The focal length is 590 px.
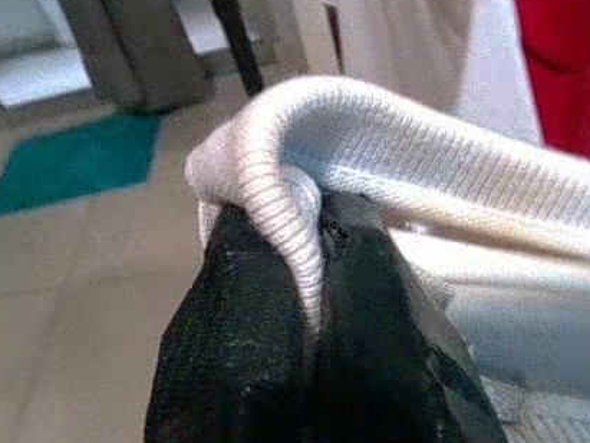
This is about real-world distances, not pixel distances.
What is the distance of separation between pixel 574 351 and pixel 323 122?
0.054 m

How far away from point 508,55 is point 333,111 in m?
0.394

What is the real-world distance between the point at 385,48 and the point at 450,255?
0.518 m

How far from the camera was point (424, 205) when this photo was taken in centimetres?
9.2

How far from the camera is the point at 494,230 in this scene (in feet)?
0.312

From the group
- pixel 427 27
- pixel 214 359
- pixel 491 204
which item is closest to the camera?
pixel 214 359

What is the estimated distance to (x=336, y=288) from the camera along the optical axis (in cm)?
6.7

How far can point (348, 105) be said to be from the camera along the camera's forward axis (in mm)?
82

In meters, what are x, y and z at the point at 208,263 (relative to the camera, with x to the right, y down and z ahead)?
(-0.010, 0.005, 0.071)

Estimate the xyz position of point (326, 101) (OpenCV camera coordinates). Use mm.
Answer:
(4, -17, 81)

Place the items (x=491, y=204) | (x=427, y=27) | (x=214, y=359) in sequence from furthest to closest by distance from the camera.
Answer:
(x=427, y=27) → (x=491, y=204) → (x=214, y=359)

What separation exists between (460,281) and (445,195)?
1.4 cm

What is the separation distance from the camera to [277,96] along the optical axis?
7.8 cm

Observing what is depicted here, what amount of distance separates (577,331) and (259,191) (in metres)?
0.059

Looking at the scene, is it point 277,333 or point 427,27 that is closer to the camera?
point 277,333

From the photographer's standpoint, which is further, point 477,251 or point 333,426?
point 477,251

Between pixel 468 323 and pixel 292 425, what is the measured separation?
0.045 metres

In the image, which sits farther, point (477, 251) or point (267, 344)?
point (477, 251)

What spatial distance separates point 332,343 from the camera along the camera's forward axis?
0.065 meters

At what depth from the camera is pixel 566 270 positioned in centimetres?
9.7

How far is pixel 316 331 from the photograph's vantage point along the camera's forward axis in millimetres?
69

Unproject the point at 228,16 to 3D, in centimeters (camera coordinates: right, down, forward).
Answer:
(-6.7, -20.8, 58.1)

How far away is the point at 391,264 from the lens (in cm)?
7.0
